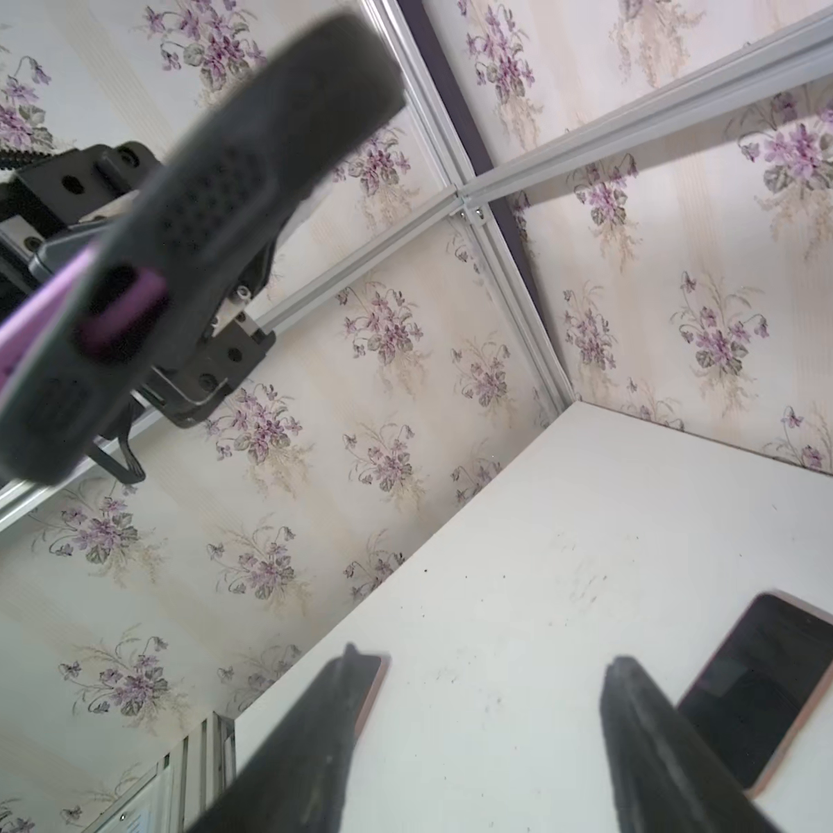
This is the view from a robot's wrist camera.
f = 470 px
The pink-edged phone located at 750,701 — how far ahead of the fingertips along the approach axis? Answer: 0.171 m.
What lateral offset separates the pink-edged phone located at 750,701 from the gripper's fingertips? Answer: Right by 0.221 m.
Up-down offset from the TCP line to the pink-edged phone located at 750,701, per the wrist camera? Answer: Down by 0.272 m.
